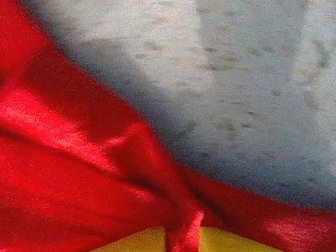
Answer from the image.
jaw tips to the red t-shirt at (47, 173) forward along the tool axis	0.6 centimeters
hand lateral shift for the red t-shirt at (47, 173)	4.1 centimeters left
